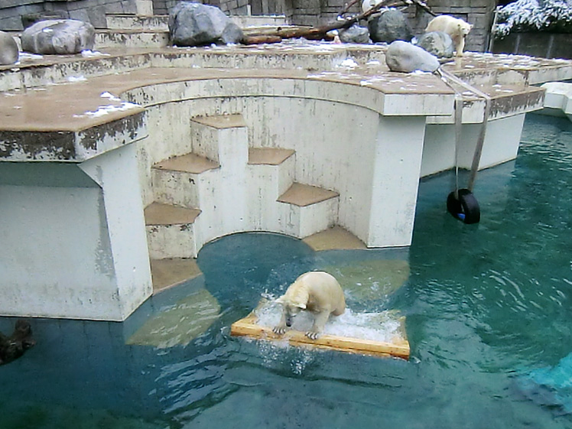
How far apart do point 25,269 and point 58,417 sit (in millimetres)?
1335

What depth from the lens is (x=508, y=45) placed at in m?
16.3

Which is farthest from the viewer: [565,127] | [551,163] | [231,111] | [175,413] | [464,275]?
[565,127]

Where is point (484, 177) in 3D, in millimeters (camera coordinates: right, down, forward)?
(3293, -610, 8058)

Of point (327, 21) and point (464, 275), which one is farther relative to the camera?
point (327, 21)

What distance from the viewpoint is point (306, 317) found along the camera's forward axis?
422cm

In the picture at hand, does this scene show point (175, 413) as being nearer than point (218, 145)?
Yes

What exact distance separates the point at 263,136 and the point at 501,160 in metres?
4.94

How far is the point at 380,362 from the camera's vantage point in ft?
12.6

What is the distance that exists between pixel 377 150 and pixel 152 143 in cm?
249

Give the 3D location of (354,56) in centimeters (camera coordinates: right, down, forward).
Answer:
(108, -250, 765)

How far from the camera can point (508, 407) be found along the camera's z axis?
345 centimetres

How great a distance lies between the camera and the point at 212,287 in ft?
15.6

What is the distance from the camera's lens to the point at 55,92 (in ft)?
15.1

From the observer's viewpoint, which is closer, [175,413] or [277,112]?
[175,413]

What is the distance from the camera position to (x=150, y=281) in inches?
176

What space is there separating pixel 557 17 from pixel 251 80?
44.3ft

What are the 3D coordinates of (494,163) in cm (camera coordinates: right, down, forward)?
(372, -92, 867)

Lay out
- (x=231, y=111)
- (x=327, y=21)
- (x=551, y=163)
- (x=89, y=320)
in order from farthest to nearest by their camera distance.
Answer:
1. (x=327, y=21)
2. (x=551, y=163)
3. (x=231, y=111)
4. (x=89, y=320)

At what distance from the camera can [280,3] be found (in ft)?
54.5

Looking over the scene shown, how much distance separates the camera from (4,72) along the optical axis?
465cm

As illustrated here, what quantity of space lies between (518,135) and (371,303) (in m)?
5.98

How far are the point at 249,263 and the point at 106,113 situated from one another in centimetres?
228
